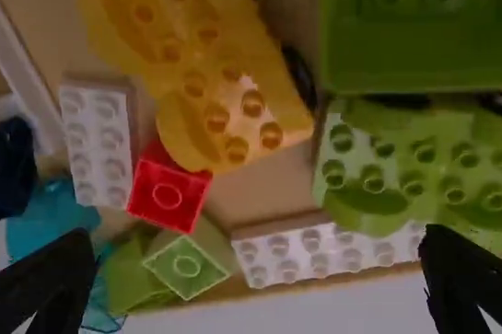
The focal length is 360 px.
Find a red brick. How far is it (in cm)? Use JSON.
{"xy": [168, 194], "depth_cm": 16.0}
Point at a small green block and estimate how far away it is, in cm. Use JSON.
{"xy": [187, 265], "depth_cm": 17.6}
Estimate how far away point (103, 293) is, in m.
0.184
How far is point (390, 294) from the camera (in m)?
0.201
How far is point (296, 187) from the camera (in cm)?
17.4
